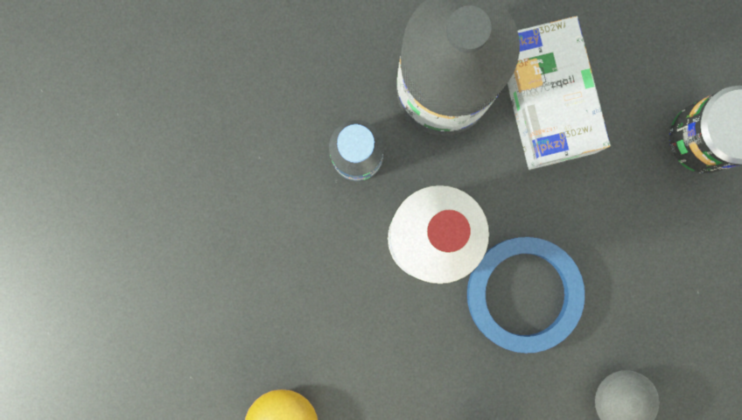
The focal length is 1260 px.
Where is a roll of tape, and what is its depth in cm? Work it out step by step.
Position in the image: (568, 309)
Edge pixels: (493, 341), (559, 248)
Span in the image = sqrt((559 - 493)^2 + (341 - 248)^2) = 114 px
True span: about 10.4 cm
Depth = focal length * true span / span in the image = 1260 * 10.4 / 114 = 114.9 cm
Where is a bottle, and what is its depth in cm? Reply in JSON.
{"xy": [438, 234], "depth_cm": 87.1}
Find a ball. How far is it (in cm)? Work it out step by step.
Position in the image: (626, 397)
Edge pixels: (596, 395), (657, 395)
Span in the image = 657 - 596 = 61 px
True span: about 5.3 cm
Depth = focal length * true span / span in the image = 1260 * 5.3 / 61 = 109.5 cm
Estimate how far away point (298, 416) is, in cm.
111.1
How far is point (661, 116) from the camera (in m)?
1.18
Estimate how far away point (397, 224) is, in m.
0.98
